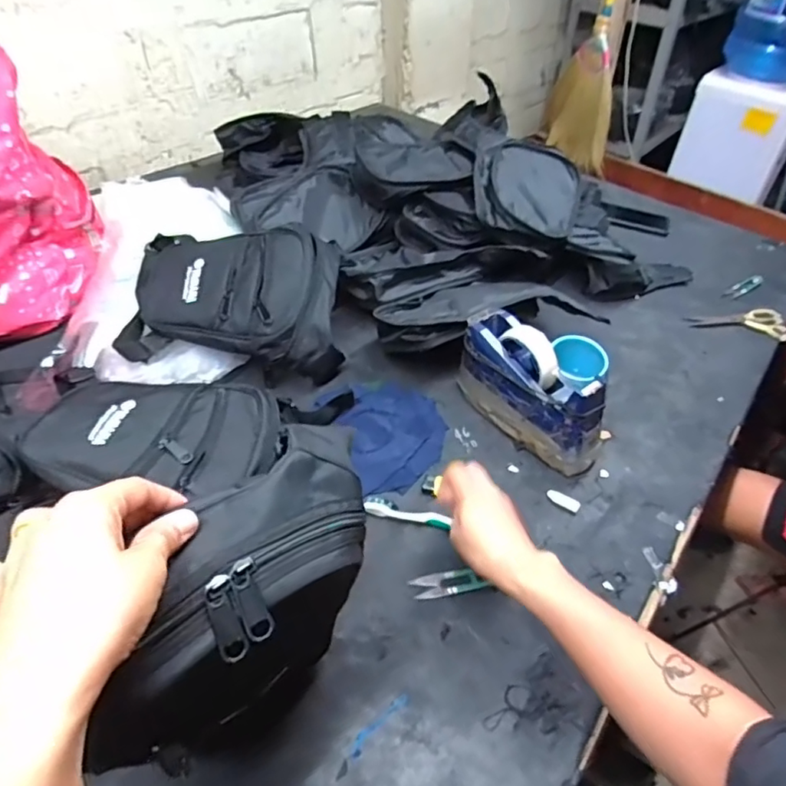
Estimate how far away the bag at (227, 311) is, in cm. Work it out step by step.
Opposite edges: (112, 345), (335, 346)
Physical size ≈ 30.4 cm
Size in the image = √((335 − 112)² + (346 − 345)²) = 223 px
Focal length ≈ 540 px
Depth = focal length × physical size ÷ size in the image = 540 × 30.4 ÷ 223 = 73.6 cm
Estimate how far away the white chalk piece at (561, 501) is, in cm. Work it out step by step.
Opposite edges: (546, 492), (579, 509)
Physical size ≈ 4.3 cm
Size in the image = √((579 − 546)² + (509 − 492)²) = 37 px
Depth = focal length × physical size ÷ size in the image = 540 × 4.3 ÷ 37 = 62.8 cm
